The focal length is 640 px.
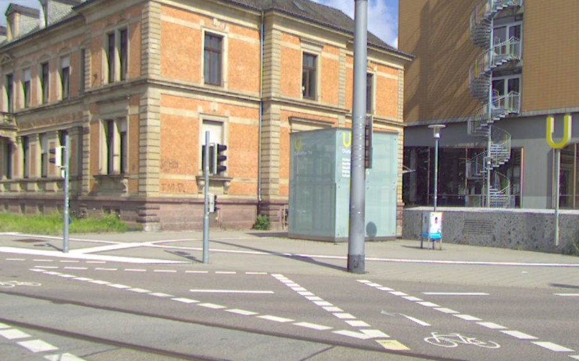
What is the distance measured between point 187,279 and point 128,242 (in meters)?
9.40

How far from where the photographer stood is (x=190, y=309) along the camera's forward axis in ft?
27.7

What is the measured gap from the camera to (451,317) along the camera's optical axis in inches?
347

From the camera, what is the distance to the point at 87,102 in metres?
32.0

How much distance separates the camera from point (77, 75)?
34.4 metres

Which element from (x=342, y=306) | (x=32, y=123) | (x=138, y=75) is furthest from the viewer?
(x=32, y=123)

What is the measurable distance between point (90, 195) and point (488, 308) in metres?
25.0

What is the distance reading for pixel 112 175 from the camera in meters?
30.2

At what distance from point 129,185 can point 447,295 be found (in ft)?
67.4

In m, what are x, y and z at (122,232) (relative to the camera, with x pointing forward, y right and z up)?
(26.12, -6.94, -2.07)

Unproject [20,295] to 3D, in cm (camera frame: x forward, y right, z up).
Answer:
(924, -402, -165)

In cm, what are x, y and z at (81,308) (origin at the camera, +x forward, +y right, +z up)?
(821, -274, -162)

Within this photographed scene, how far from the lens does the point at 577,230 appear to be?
21039mm

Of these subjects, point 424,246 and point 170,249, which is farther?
point 424,246

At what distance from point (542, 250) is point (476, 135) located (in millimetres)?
27696

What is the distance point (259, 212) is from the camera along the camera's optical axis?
32.7 meters

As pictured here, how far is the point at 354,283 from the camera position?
42.8 feet

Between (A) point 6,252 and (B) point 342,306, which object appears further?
(A) point 6,252

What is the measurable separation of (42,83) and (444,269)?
30.1m

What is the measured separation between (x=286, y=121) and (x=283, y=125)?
0.34 m

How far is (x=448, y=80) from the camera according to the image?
4934cm

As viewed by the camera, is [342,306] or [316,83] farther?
[316,83]

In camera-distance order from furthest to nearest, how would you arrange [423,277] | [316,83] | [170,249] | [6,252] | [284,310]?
[316,83] → [170,249] → [6,252] → [423,277] → [284,310]
